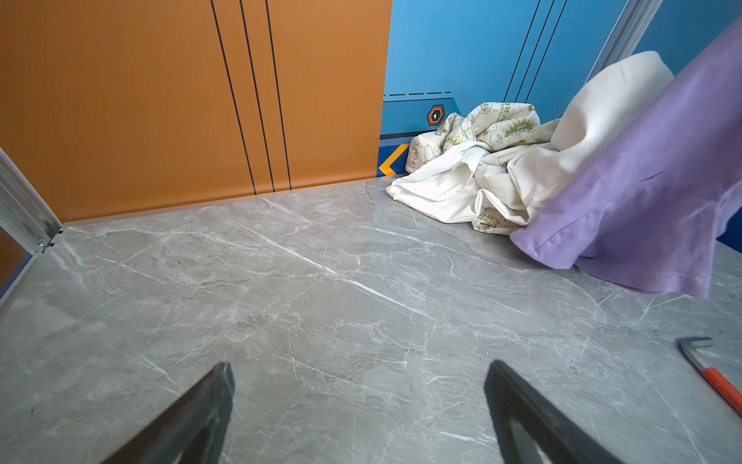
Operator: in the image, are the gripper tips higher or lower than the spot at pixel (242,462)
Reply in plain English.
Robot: In the image, the gripper tips appear higher than the spot at pixel (242,462).
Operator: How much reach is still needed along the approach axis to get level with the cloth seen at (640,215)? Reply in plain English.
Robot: The forward distance from the fingertips along the approach axis to the cloth seen at (640,215) is 24.4 cm.
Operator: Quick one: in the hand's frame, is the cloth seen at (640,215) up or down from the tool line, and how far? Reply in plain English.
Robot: The TCP, moving up or down in the end effector's frame to center on the cloth seen at (640,215), needs to go 5.1 cm down.
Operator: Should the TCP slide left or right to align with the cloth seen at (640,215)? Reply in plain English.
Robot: With the gripper as reference, the cloth seen at (640,215) sits to the right.
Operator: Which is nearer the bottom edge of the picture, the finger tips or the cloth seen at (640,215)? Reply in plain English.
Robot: The finger tips are closer to the bottom edge than the cloth seen at (640,215).
